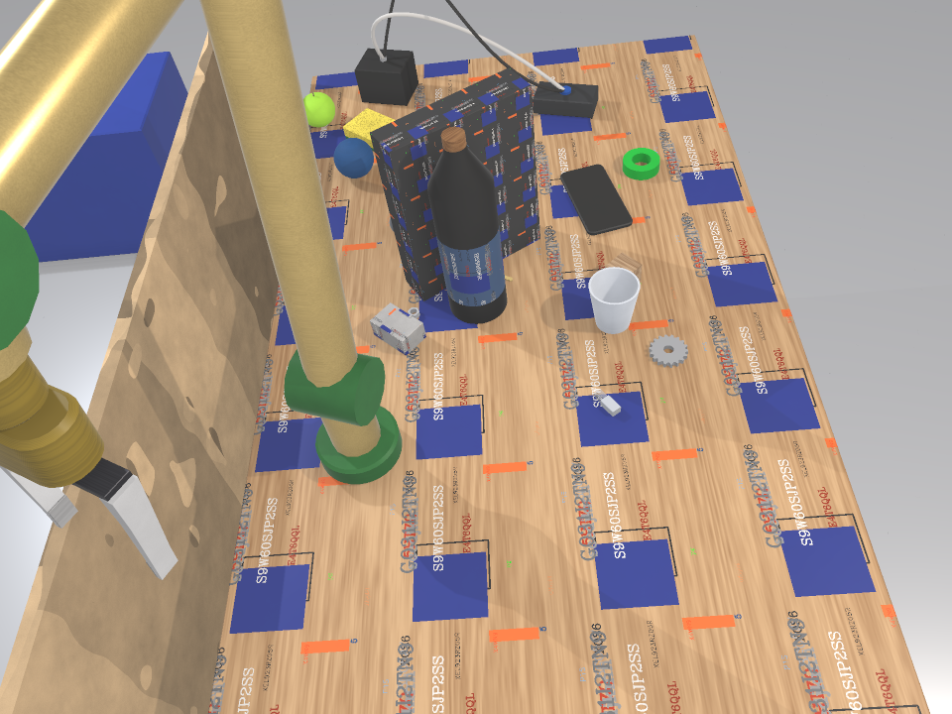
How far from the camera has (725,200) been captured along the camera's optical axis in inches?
52.98

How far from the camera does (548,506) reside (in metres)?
1.043

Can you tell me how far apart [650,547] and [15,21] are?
134.80 inches

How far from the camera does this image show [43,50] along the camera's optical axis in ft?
1.625

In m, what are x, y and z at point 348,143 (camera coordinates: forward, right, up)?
(1.428, -0.219, 0.368)

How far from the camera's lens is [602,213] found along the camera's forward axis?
1345mm

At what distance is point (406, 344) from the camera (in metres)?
1.200

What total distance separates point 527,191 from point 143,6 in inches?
29.98

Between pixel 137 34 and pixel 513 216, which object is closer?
pixel 137 34

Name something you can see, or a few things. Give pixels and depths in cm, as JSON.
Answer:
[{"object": "cup", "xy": [613, 291], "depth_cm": 120.4}, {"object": "ball", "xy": [353, 158], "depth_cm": 142.4}]

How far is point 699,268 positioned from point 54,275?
1872mm

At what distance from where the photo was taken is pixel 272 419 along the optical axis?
1170mm

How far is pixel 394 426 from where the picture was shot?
43.25 inches

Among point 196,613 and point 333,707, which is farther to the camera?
point 196,613

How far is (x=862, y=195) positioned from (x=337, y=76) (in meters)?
1.411

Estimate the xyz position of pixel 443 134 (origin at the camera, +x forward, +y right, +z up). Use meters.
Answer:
(1.024, -0.040, 0.275)

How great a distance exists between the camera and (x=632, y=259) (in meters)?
1.235

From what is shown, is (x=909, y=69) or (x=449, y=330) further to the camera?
(x=909, y=69)
